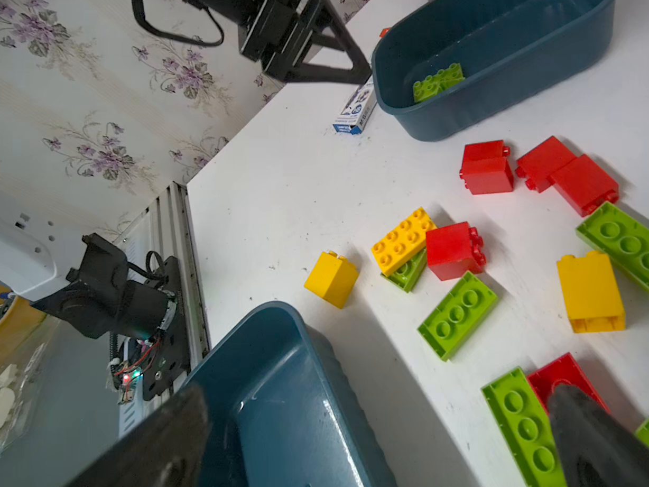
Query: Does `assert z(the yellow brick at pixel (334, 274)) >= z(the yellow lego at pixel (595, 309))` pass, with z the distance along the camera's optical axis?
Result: yes
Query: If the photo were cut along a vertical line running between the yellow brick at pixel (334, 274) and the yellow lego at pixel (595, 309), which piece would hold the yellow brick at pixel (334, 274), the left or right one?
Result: left
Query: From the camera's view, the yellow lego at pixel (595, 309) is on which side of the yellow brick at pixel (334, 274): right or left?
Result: right
